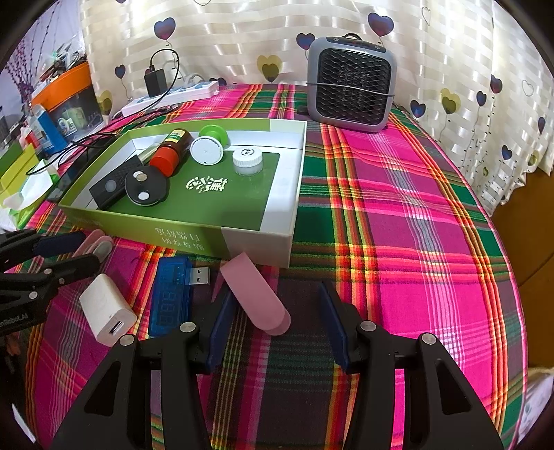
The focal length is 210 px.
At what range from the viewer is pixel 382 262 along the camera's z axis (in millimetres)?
135

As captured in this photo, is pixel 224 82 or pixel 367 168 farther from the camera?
pixel 224 82

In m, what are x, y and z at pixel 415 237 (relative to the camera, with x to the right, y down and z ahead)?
(0.114, 0.005, 0.147)

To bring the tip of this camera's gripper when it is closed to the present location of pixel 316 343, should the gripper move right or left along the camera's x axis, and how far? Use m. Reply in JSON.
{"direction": "right", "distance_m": 0.022}

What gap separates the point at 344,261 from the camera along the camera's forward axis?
5.39 inches

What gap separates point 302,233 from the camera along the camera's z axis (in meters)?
0.15

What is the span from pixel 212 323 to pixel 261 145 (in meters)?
0.19

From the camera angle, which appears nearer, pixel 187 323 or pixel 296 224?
pixel 187 323

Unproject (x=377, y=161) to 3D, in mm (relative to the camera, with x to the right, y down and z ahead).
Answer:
(117, -81, 215)

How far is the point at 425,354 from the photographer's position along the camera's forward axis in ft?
0.17

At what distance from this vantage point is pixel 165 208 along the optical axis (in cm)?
16.7

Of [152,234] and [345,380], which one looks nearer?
[345,380]

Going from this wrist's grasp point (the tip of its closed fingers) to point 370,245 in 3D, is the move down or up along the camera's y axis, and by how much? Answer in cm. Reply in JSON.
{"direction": "up", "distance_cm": 2.7}

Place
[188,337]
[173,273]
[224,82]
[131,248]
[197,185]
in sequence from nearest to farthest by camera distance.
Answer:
[188,337] → [173,273] → [131,248] → [197,185] → [224,82]

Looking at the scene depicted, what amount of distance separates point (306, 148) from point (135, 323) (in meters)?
0.23

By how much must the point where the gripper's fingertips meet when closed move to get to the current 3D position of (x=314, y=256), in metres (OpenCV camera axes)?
(0.025, -0.020, 0.011)

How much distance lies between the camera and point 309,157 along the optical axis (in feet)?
0.70

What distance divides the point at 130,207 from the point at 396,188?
10.24 inches

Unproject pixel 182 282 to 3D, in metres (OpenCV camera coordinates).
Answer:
(-0.054, 0.030, 0.114)

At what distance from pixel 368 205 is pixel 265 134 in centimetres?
12.7

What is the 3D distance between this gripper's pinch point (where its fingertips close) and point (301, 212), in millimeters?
66

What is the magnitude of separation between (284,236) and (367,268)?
6.6 centimetres

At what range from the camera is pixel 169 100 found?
0.37 m

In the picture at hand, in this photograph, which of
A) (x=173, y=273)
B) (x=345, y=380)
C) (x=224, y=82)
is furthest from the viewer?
(x=224, y=82)

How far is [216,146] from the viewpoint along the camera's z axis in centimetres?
18.5

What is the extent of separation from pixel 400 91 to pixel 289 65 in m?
0.28

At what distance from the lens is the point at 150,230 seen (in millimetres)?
125
